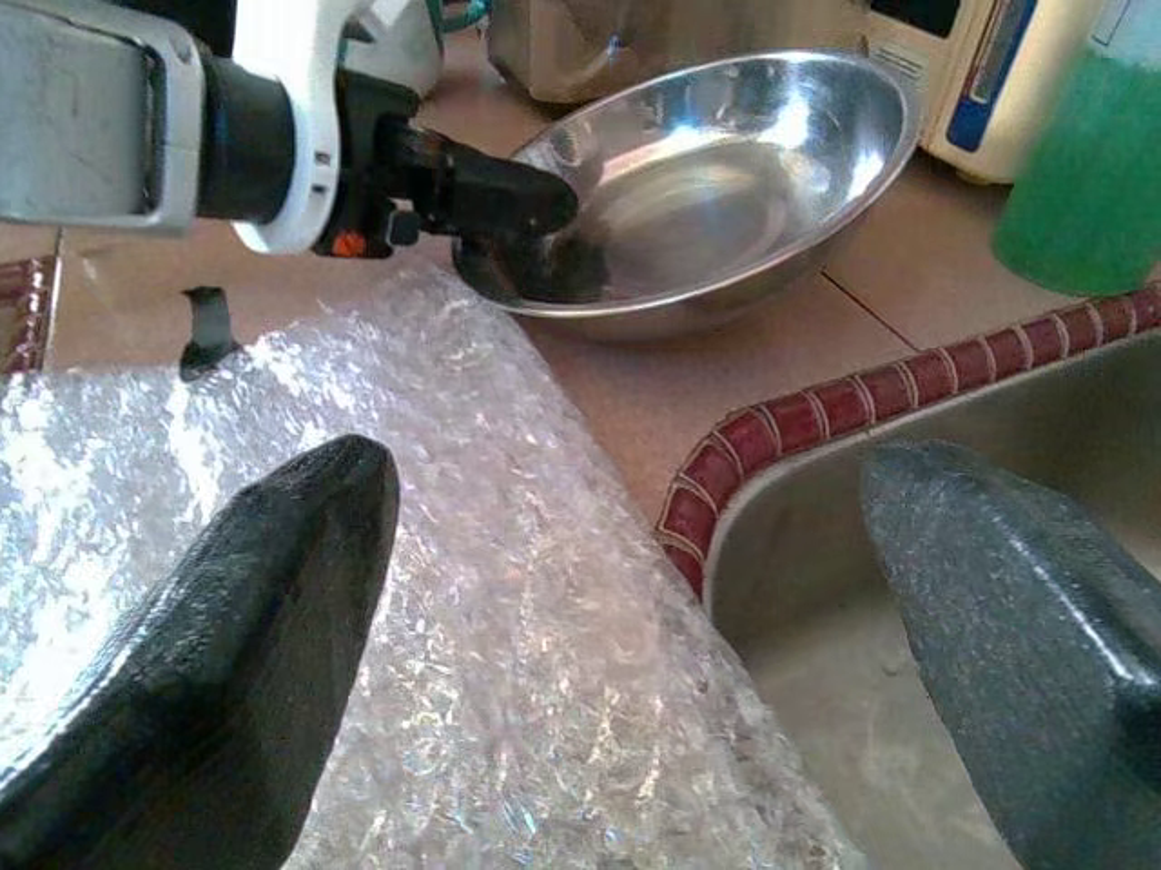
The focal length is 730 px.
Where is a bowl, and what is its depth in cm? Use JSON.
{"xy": [728, 171], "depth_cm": 29.8}
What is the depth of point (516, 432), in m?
0.198
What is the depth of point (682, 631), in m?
0.152
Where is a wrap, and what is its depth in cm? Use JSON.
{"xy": [454, 635], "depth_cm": 15.5}
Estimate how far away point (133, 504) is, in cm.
18.6
